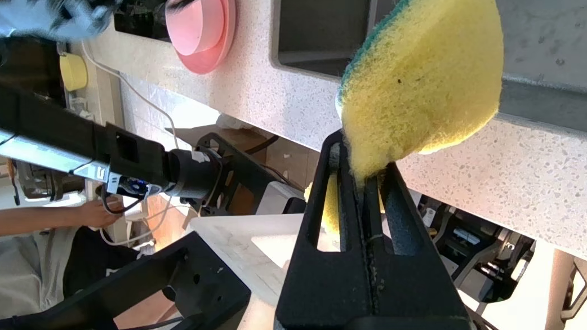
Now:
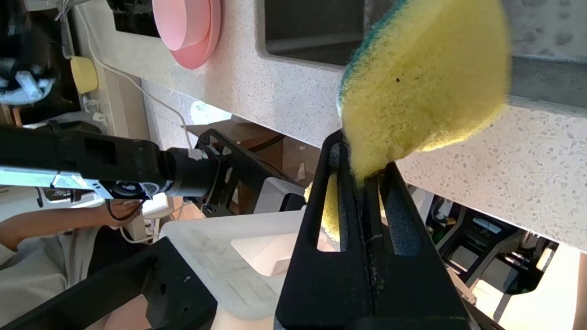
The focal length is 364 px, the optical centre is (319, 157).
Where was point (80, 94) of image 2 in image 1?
[67, 91]
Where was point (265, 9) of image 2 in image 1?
[280, 22]
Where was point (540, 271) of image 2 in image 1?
[514, 281]
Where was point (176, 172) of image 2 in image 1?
[179, 173]
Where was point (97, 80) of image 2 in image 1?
[86, 78]
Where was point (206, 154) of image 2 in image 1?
[208, 157]
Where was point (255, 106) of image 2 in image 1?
[264, 113]
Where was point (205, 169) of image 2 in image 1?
[207, 172]
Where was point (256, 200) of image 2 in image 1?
[258, 202]
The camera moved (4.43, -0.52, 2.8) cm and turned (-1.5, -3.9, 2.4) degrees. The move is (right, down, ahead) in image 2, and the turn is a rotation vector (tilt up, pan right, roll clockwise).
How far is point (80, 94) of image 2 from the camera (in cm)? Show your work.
Match in image 1: (67, 91)
Lens distortion: small
Corrected for the turn = (67, 91) rotated by (1.5, 3.9, -2.4) degrees = (98, 94)
Shift in x = 98 - 80 = 18 px
Pixels from centre = 98 - 319 = -221 px
Depth = (focal length * move right - pixels from centre * move ahead) / shift = (364 * 4.43 - (-221) * 2.8) / 18 = (1612.52 - (-618.8)) / 18 = 2231.32 / 18 = 124.0 cm
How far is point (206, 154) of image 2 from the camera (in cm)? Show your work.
Match in image 1: (208, 157)
Lens distortion: small
Corrected for the turn = (208, 157) rotated by (1.5, 3.9, -2.4) degrees = (234, 152)
Shift in x = 234 - 206 = 28 px
Pixels from centre = 234 - 319 = -85 px
Depth = (focal length * move right - pixels from centre * move ahead) / shift = (364 * 4.43 - (-85) * 2.8) / 28 = (1612.52 - (-238)) / 28 = 1850.52 / 28 = 66.1 cm
